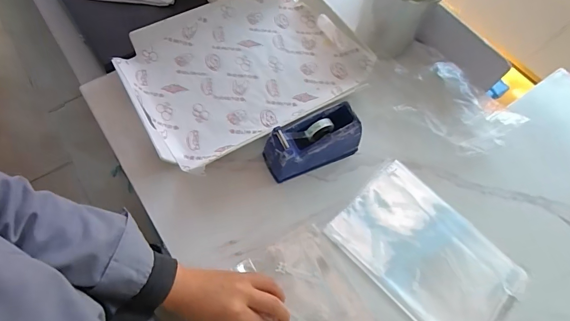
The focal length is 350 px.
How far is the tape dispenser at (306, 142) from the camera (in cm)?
50.8
